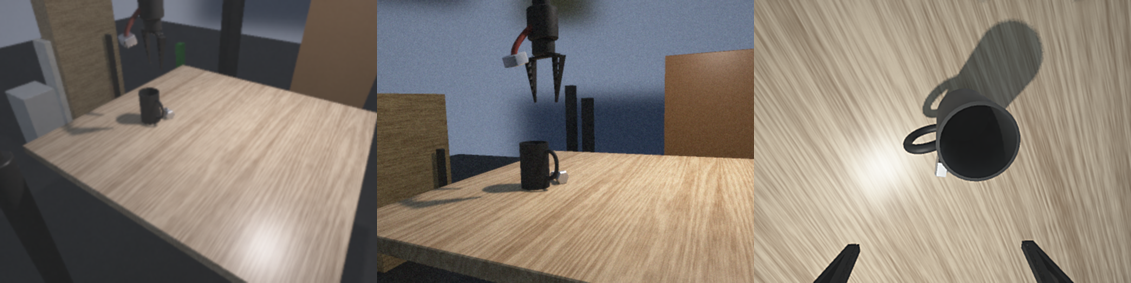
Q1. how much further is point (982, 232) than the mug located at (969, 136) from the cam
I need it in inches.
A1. 2.2 inches.

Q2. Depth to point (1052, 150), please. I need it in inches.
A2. 12.1 inches, roughly.

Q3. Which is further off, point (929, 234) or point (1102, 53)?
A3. I think point (929, 234).

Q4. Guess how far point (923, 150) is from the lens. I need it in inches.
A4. I'd estimate 7.9 inches.

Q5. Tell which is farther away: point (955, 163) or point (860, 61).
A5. Probably point (860, 61).

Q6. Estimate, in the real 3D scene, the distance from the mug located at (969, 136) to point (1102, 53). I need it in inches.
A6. They're about 7.4 inches apart.

